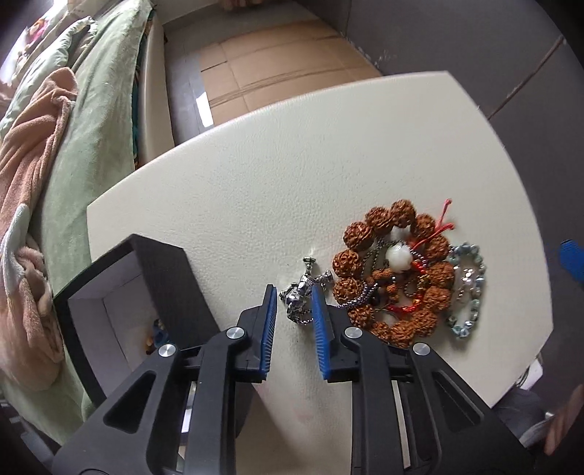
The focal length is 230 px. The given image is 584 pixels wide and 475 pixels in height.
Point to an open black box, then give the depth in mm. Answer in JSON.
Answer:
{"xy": [161, 270], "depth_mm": 107}

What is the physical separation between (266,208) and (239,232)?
0.083 feet

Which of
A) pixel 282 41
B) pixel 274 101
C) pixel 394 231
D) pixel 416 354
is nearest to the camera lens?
pixel 416 354

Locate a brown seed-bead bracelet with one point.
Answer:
(394,270)

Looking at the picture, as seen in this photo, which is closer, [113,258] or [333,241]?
[113,258]

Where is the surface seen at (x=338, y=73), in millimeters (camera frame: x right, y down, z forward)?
(183, -641, 712)

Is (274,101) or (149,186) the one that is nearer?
(149,186)

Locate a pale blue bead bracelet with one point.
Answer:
[469, 289]

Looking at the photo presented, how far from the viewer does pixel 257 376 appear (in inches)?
2.58

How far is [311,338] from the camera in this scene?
0.14m

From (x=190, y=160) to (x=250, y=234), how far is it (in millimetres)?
83

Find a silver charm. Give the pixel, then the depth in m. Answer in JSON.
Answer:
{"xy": [300, 292], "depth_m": 0.141}

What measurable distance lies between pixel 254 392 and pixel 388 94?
0.28m

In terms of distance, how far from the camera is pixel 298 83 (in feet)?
2.31

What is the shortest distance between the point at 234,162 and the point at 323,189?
2.79 inches

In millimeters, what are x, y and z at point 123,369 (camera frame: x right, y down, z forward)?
(-145, 116, 125)

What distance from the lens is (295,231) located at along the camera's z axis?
15.4cm

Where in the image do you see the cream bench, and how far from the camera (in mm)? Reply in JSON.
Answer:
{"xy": [277, 175], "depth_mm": 161}

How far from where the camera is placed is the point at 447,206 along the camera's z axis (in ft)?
0.50

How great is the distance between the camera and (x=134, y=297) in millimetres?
142

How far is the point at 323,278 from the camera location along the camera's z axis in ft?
0.48

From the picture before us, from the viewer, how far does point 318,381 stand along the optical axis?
0.444ft
